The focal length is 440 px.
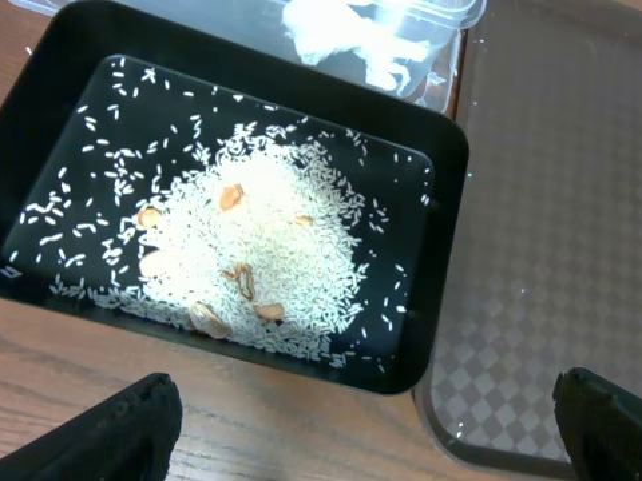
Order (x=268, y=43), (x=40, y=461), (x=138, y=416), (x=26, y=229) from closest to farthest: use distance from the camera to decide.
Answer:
1. (x=40, y=461)
2. (x=138, y=416)
3. (x=26, y=229)
4. (x=268, y=43)

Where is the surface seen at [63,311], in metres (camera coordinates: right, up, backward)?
(-0.137, -0.039, -0.246)

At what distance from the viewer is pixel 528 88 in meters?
0.354

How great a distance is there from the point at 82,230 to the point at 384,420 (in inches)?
8.93

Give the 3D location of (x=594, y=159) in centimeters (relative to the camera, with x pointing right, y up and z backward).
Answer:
(23.0, 6.8, -34.3)

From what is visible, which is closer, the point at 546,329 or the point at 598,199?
the point at 546,329

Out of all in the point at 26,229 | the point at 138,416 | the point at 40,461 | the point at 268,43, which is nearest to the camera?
the point at 40,461

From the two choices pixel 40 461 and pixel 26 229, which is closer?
pixel 40 461

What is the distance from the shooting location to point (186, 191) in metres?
0.299

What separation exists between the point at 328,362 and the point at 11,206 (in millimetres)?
216

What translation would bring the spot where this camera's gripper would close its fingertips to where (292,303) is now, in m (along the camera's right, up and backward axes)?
(-0.027, -0.007, -0.191)

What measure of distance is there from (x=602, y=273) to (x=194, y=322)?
0.299 metres

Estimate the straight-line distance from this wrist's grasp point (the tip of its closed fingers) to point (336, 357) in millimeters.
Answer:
192

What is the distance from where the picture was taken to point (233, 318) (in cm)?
28.0

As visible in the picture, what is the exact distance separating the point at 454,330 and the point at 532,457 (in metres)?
0.099

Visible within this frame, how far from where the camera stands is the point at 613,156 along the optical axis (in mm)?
346

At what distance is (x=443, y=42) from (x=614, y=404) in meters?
0.255

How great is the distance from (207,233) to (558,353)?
0.258m

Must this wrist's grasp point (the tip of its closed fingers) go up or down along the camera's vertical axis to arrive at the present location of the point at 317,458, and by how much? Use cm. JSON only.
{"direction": "down", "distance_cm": 10.2}

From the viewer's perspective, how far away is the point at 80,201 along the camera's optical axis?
291mm

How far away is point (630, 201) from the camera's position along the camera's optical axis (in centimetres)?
33.6

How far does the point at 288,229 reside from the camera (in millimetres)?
295

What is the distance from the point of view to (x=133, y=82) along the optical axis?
12.45 inches

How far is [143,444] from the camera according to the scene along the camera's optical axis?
90 mm

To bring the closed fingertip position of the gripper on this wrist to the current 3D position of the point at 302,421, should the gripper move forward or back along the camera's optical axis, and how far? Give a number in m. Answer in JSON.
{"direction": "forward", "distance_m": 0.179}

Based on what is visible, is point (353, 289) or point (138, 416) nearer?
point (138, 416)

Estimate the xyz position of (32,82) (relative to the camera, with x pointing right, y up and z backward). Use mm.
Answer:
(-168, 93, -271)
